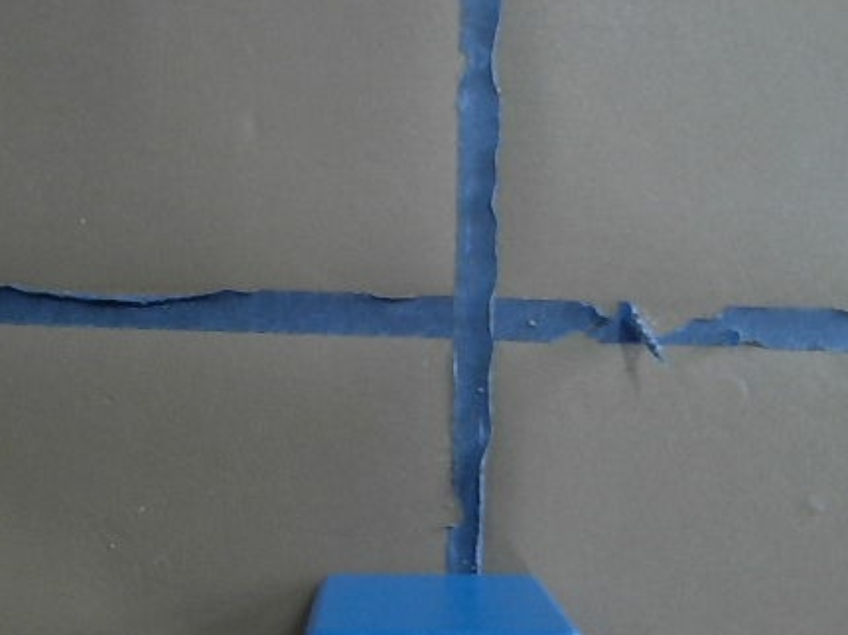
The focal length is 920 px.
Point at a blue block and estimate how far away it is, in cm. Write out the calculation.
Location: (365, 612)
Endpoints: (313, 616), (559, 607)
Size in the image = sqrt((559 - 313)**2 + (616 - 607)**2) = 246 px
Real size ~ 4.8 cm
Depth = focal length * real size / size in the image = 920 * 4.8 / 246 = 18.0 cm
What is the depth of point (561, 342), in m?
0.21
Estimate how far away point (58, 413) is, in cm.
20.8
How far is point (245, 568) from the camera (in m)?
0.21
